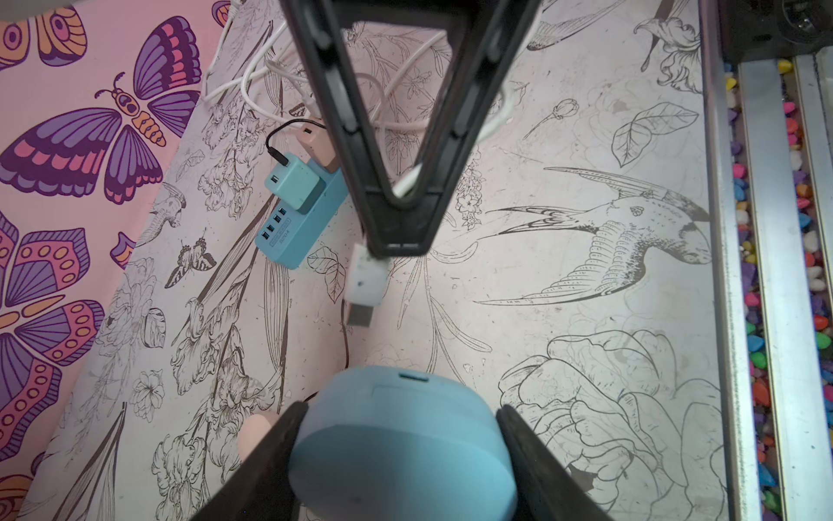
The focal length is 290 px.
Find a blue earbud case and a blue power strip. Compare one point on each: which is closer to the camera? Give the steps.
Blue earbud case: at (400, 453), depth ≈ 6.7 cm
Blue power strip: at (290, 232), depth ≈ 31.5 cm
Depths: 6.7 < 31.5
Closer: blue earbud case
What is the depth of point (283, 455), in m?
0.074
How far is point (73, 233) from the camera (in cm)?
43.6
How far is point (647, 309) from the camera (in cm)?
20.7
